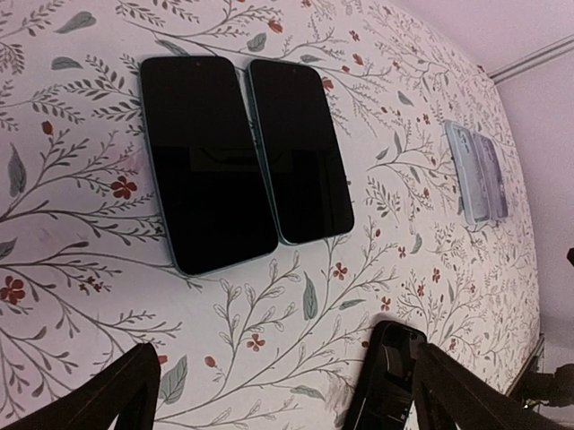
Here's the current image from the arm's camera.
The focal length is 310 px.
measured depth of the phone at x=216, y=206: 18.2 centimetres
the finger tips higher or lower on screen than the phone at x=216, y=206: lower
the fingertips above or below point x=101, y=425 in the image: above
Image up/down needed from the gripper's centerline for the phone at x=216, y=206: up
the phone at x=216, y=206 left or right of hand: left
